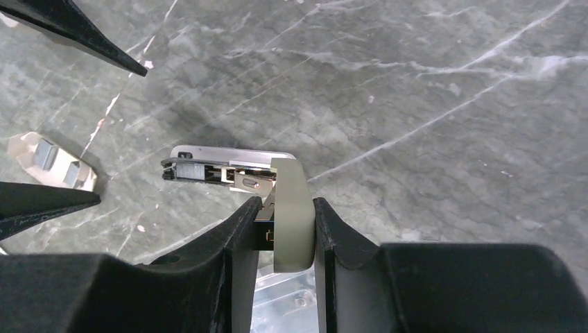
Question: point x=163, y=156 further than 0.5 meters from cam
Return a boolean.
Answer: false

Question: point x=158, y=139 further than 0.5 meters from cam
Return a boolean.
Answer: false

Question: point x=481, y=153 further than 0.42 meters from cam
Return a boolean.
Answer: false

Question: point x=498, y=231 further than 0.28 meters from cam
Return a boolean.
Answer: false

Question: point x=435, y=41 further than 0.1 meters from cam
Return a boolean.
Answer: true

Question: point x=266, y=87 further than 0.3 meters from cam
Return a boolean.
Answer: false

